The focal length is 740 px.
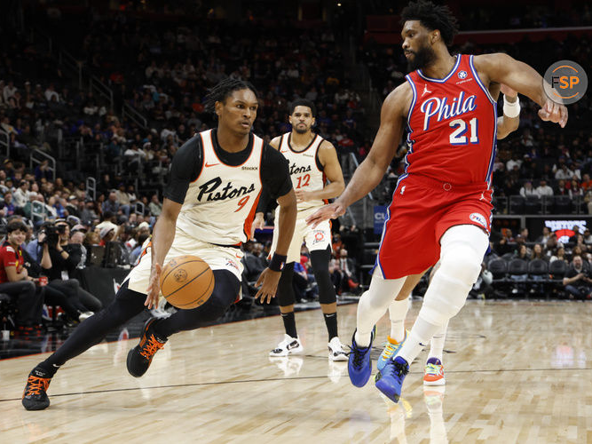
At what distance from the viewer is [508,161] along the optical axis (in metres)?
22.2

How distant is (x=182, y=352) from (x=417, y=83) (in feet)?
12.5

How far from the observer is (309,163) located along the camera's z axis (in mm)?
6530

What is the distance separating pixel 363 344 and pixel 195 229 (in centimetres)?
118

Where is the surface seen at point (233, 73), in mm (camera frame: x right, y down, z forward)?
(-2150, -5148, 25779)

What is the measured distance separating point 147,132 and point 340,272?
28.4 ft

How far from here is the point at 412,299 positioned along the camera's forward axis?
16141 mm

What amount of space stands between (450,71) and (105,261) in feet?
25.1

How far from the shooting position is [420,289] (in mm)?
17059

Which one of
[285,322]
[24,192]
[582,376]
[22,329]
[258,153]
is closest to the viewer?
[258,153]

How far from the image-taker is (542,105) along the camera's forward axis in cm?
355

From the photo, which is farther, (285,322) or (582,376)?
(285,322)

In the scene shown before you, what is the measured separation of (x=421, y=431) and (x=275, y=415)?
0.82 metres

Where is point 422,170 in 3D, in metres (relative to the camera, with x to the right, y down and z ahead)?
(0.65, -0.27, 3.80)

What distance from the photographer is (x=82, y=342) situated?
4.11 meters

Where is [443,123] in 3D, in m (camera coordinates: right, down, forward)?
(0.74, -0.49, 3.74)

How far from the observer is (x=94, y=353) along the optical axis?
22.0 ft

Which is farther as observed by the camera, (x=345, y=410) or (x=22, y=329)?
(x=22, y=329)

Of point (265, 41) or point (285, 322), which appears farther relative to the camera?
point (265, 41)

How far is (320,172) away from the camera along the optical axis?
6556mm

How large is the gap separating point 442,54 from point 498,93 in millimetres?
392

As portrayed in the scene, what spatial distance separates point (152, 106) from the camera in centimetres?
2375

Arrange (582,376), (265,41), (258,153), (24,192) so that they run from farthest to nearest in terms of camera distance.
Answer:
(265,41) > (24,192) > (582,376) > (258,153)
